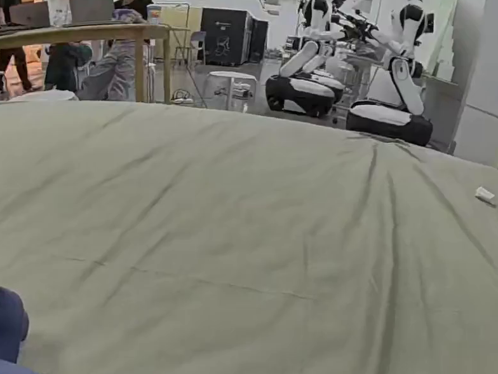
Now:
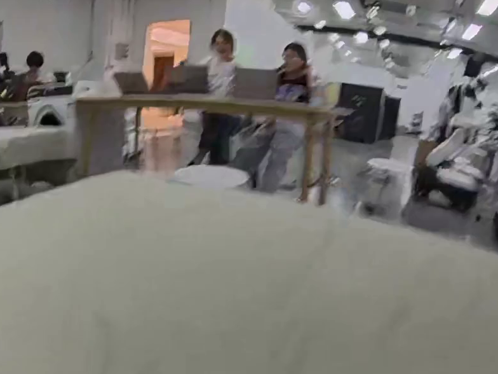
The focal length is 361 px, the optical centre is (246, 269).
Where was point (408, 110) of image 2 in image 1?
[279, 34]
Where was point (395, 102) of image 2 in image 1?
[262, 25]
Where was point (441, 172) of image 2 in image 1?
[294, 82]
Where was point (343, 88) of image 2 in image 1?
[205, 13]
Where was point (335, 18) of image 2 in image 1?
out of view
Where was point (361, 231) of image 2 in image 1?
[154, 114]
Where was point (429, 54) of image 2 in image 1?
out of view
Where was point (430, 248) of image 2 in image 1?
[220, 119]
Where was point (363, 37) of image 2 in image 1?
out of view
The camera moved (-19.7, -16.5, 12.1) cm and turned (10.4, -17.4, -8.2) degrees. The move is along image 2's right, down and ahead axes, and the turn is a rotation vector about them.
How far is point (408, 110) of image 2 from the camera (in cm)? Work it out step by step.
In image 1: (279, 34)
Lens distortion: too large to triangulate
Depth ≈ 675.6 cm
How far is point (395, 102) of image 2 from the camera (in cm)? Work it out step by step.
In image 1: (262, 25)
Lens distortion: too large to triangulate
Depth ≈ 682.2 cm
